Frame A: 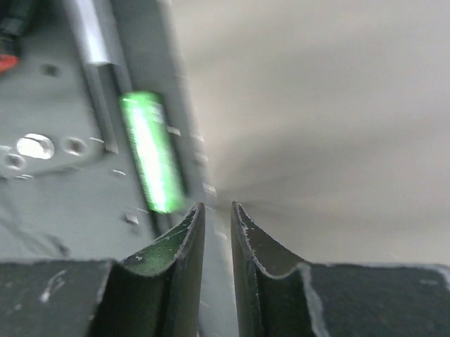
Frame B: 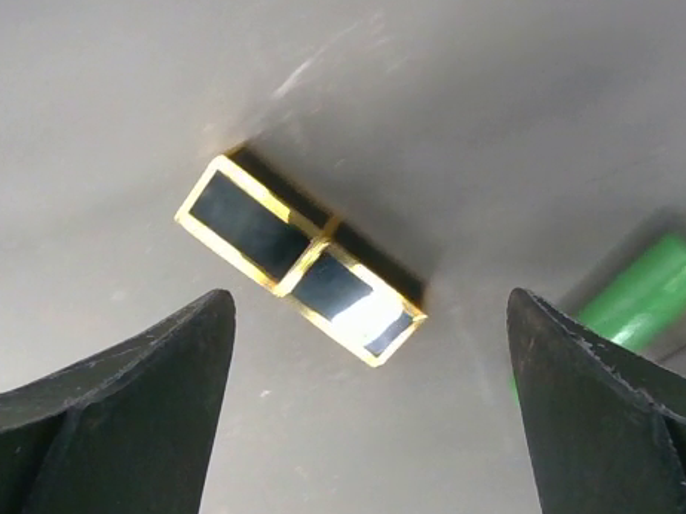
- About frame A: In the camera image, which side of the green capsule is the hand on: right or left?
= right
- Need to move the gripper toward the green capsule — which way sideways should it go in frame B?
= right
